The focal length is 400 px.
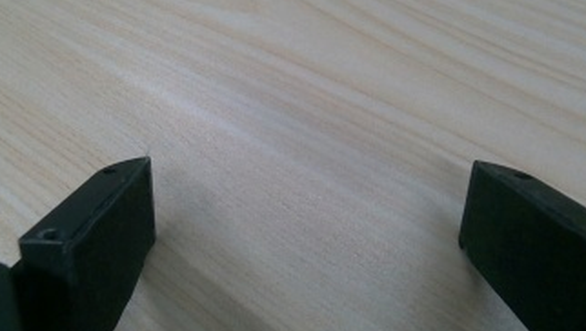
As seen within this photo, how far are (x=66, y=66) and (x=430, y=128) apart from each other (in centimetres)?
11.9

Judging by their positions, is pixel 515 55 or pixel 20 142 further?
pixel 515 55

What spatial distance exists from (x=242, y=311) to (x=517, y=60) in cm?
12.0

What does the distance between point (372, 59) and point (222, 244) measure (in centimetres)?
7.9

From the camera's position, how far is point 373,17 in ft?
0.469

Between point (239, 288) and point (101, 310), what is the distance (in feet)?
0.127

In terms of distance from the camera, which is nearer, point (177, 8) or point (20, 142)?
point (20, 142)

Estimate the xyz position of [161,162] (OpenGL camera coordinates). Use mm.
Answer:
(-38, 1, -112)

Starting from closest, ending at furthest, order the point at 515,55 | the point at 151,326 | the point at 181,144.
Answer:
the point at 151,326 → the point at 181,144 → the point at 515,55

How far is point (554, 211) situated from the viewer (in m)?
0.068

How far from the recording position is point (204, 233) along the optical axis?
0.341ft

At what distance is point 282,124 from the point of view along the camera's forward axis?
0.395 feet

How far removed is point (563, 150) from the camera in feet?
0.399

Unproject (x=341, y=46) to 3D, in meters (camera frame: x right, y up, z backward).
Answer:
(0.016, 0.041, -0.136)

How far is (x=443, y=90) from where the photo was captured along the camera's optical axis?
0.130 m

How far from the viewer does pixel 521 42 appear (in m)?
0.141

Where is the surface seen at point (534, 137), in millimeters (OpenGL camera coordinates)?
(73, 9, -123)

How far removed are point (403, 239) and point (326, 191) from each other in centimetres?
2.3

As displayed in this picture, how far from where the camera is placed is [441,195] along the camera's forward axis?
0.371 ft

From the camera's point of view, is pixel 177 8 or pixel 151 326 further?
pixel 177 8

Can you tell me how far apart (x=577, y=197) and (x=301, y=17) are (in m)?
0.102

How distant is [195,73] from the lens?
0.127 metres

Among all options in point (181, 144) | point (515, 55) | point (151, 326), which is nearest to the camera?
point (151, 326)
